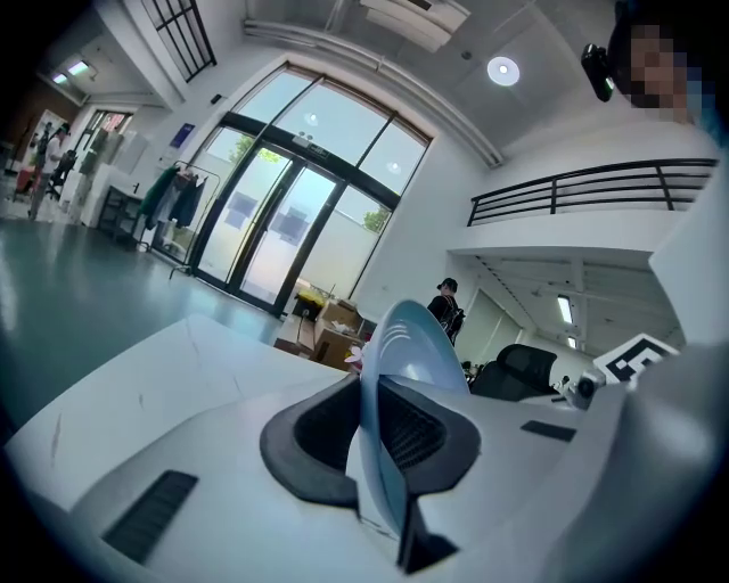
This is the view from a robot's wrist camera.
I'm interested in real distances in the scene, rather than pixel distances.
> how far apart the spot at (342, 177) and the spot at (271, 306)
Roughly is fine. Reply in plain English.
Straight-line distance, the spot at (342, 177) to the spot at (271, 306): 2.3 meters.
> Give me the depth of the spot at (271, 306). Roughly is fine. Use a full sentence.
Looking through the camera, the spot at (271, 306) is about 2.5 meters away.
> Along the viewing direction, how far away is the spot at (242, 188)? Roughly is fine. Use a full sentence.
The camera's distance to the spot at (242, 188) comes out to 2.1 meters.
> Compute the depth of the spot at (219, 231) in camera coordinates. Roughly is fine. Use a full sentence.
The spot at (219, 231) has a depth from the camera of 2.1 meters.
